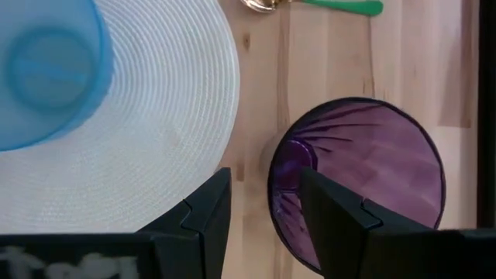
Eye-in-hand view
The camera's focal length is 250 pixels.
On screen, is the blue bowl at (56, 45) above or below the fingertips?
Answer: The blue bowl at (56, 45) appears above the fingertips in the picture.
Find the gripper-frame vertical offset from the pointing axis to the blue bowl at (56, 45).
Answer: Shift 2.1 in up.
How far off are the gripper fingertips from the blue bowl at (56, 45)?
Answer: I estimate 11.3 in.
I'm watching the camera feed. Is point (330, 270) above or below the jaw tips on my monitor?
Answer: In the picture, point (330, 270) is below the jaw tips.
